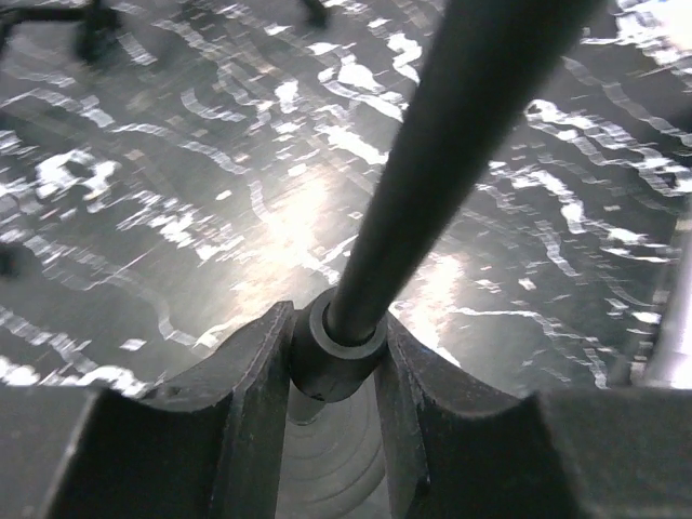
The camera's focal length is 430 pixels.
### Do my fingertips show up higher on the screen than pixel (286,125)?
no

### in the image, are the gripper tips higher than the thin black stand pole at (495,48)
no

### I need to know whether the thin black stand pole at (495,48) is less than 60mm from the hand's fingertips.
no

